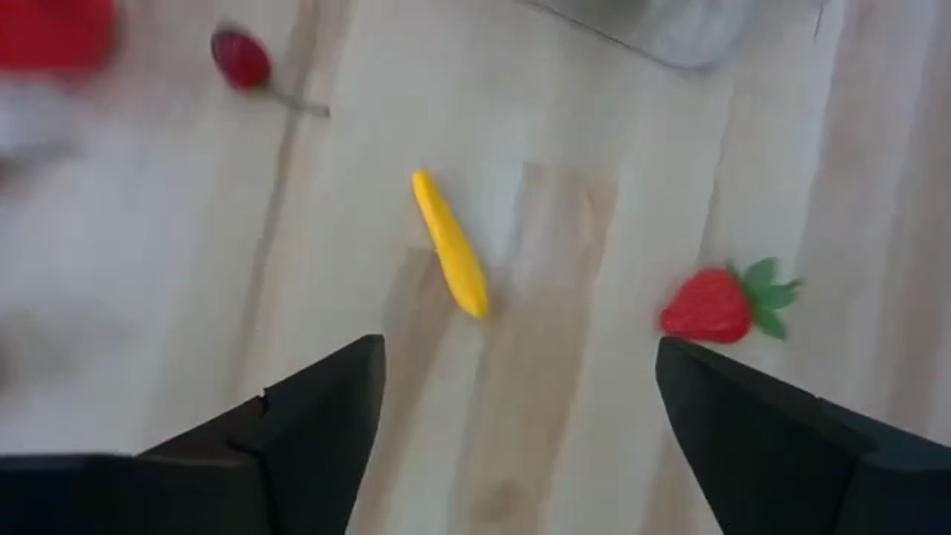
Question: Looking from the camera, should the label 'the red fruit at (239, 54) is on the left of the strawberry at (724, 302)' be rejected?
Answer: No.

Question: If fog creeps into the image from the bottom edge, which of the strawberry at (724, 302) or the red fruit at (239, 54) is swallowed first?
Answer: The strawberry.

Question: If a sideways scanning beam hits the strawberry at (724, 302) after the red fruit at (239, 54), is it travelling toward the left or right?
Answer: Right.

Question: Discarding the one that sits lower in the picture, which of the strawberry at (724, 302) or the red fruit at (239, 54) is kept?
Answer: The red fruit.

